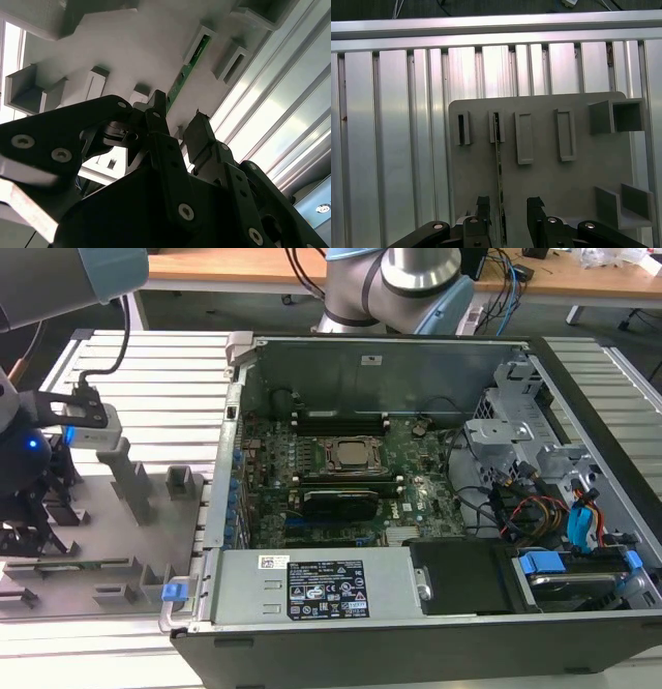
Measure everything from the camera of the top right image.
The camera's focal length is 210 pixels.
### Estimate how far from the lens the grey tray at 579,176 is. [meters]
0.232 m

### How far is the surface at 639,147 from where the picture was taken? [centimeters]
24.4 cm

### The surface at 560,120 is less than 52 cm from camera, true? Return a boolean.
true

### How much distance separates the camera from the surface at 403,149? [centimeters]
23.4 cm

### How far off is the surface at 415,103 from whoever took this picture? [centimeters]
23.8 cm

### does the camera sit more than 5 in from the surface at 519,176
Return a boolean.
true

